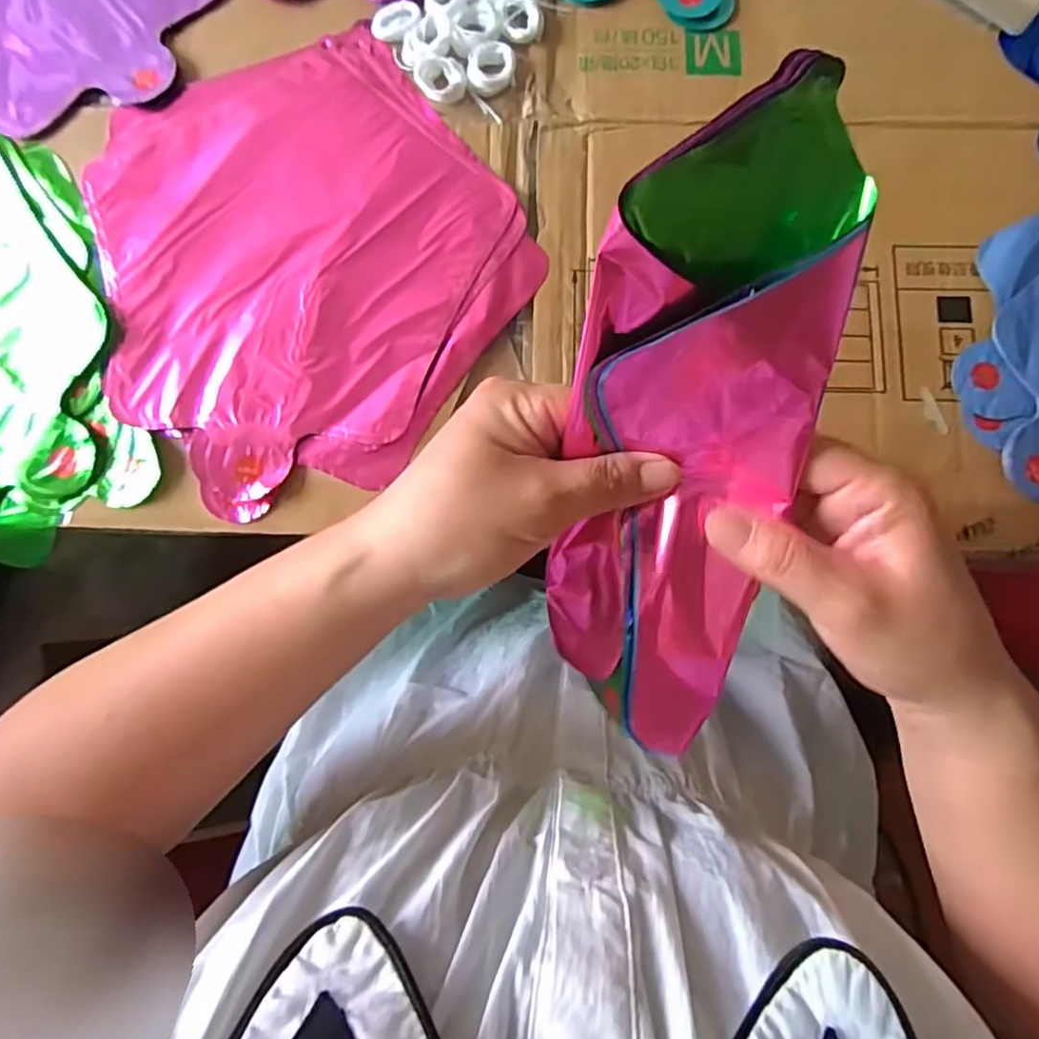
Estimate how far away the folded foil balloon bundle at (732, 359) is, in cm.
23.5
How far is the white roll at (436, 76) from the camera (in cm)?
38.0
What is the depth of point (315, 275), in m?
0.36
